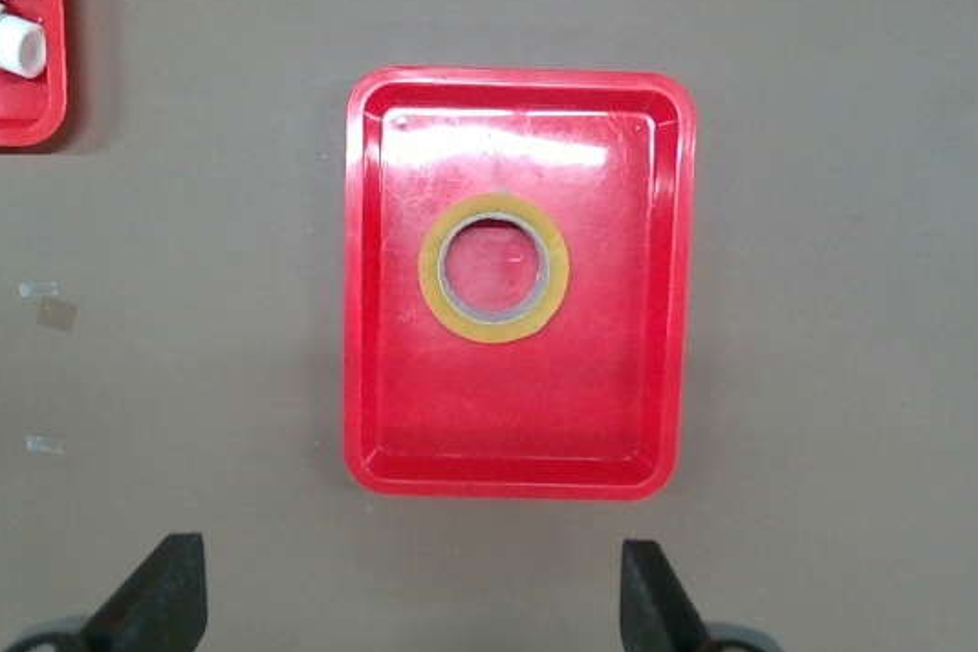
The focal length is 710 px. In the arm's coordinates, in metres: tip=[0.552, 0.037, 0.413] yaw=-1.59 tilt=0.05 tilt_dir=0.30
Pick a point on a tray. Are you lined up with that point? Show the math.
Tray: pixel (425, 405)
Where the gripper would land: (456, 333)
Error right in the picture ≈ -0.027 m
Error up in the picture ≈ -0.060 m
Picture right, in the arm's axes = (cos(yaw), sin(yaw)) = (cos(-1.59), sin(-1.59)) = (-0.019, -1.000)
Picture up, in the arm's axes = (-sin(yaw), cos(yaw)) = (1.000, -0.019)
Move = error right · picture right + error up · picture up = -0.027 · (-0.019, -1.000) + (-0.060) · (1.000, -0.019) = (-0.059, 0.028) m
Goal = tip + move = (0.552, 0.037) + (-0.059, 0.028) = (0.493, 0.065) m
Distance to move = √((-0.059)² + 0.028²) = 0.065 m
Lined up (within 0.02 m)? 0.065 ≥ 0.02, so no
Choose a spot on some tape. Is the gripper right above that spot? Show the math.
Tape: pixel (493, 268)
Where the gripper would land: (456, 333)
Error right in the picture ≈ 0.031 m
Error up in the picture ≈ 0.054 m
Picture right, in the arm's axes = (cos(yaw), sin(yaw)) = (cos(-1.59), sin(-1.59)) = (-0.019, -1.000)
Picture up, in the arm's axes = (-sin(yaw), cos(yaw)) = (1.000, -0.019)
Move = error right · picture right + error up · picture up = 0.031 · (-0.019, -1.000) + 0.054 · (1.000, -0.019) = (0.053, -0.032) m
Goal = tip + move = (0.552, 0.037) + (0.053, -0.032) = (0.605, 0.005) m
Distance to move = √(0.053² + (-0.032)²) = 0.062 m
Lined up (within 0.02 m)? 0.062 ≥ 0.02, so no
